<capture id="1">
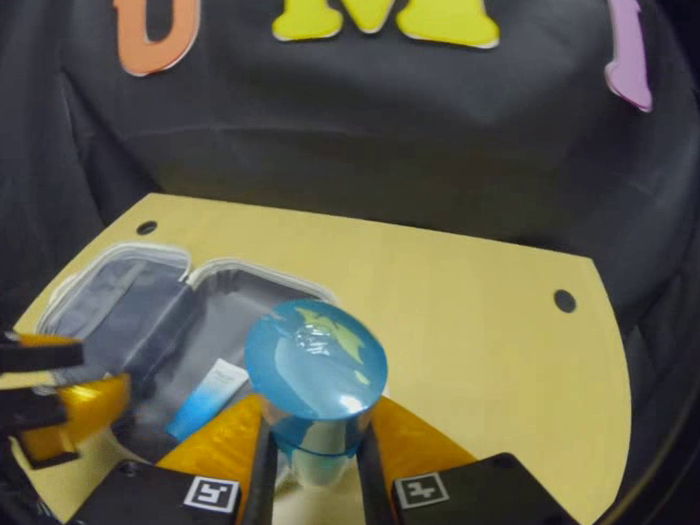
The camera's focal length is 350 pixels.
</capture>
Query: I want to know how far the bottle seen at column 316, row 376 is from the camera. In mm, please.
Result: 79 mm.
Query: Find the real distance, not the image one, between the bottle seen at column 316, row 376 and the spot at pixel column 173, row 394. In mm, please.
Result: About 386 mm.
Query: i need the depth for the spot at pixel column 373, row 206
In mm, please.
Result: It's about 670 mm away.
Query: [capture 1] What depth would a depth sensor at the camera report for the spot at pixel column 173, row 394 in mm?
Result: 356 mm.
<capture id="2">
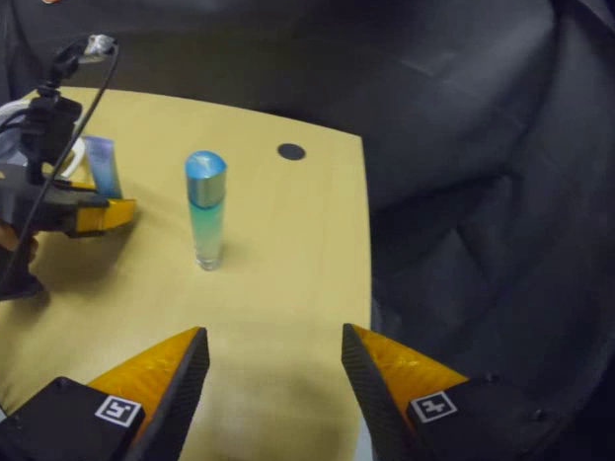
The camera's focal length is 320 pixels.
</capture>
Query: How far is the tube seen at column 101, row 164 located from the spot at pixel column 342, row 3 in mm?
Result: Approximately 572 mm.
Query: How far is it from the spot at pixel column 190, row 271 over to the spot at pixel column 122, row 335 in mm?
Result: Close to 133 mm.
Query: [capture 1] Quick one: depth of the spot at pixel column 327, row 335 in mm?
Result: 89 mm, roughly.
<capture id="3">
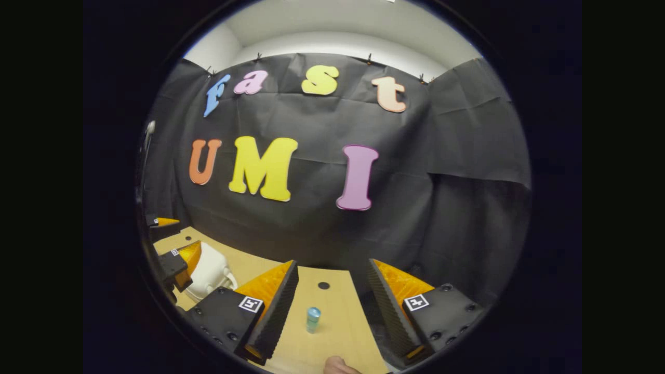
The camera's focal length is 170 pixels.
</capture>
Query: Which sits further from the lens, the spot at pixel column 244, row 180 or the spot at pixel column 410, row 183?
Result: The spot at pixel column 410, row 183, I'd say.
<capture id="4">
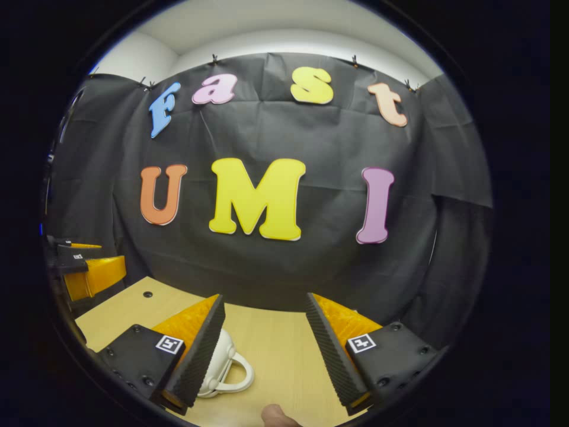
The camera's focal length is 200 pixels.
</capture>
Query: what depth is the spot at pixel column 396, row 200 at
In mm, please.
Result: The depth is 706 mm.
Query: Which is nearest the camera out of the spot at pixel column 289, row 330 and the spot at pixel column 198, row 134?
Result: the spot at pixel column 289, row 330
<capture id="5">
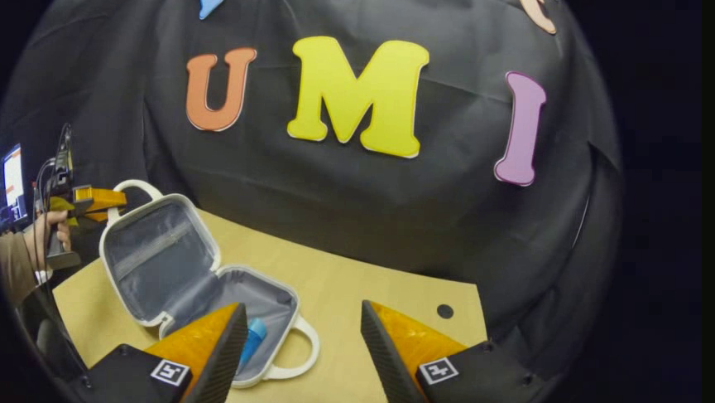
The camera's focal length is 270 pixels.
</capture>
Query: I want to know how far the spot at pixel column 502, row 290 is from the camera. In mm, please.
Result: Depth: 803 mm.
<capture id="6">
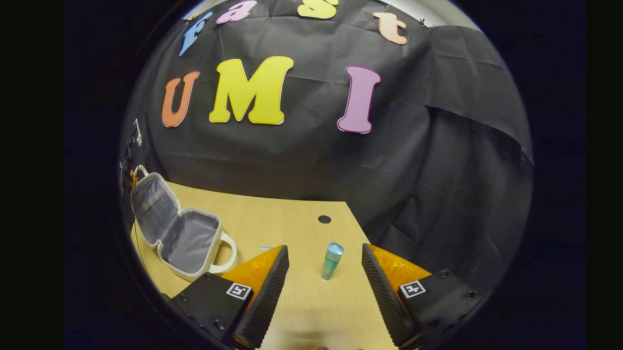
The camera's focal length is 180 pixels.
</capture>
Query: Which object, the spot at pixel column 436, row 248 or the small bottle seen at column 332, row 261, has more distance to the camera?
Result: It's the spot at pixel column 436, row 248.
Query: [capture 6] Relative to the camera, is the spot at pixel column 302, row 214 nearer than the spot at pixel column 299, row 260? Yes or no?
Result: no
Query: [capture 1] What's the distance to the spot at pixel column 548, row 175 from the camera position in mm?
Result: I'd say 526 mm.
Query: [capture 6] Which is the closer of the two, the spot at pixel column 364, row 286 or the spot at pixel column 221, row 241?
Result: Pretty sure it's the spot at pixel column 364, row 286.
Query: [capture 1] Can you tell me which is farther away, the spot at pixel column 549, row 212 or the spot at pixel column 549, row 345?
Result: The spot at pixel column 549, row 212 is the farther one.
